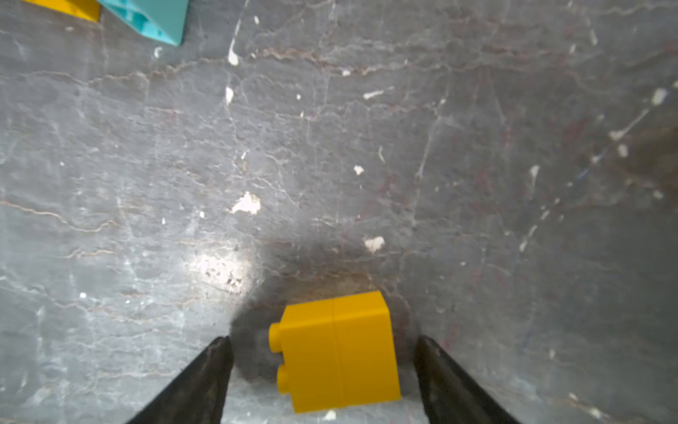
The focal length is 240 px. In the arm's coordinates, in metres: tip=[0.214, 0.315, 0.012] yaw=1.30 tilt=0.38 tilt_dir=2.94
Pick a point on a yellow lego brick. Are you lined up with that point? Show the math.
Yellow lego brick: at (333, 336)
Going straight down, the gripper lands at: (328, 347)
Gap right in the image ≈ 0.002 m
Gap up in the image ≈ 0.013 m
Image right, in the arm's axes = (cos(yaw), sin(yaw)) = (cos(1.30), sin(1.30)) = (0.267, 0.964)
Image up, in the arm's axes = (-sin(yaw), cos(yaw)) = (-0.964, 0.267)
Move = gap right · image right + gap up · image up = 0.002 · (0.267, 0.964) + 0.013 · (-0.964, 0.267) = (-0.012, 0.005) m
New position = tip + move = (0.214, 0.315) + (-0.012, 0.005) = (0.202, 0.320) m
Length of the move = √((-0.012)² + 0.005²) = 0.013 m
Lined up (within 0.02 m)? 0.013 < 0.02, so yes
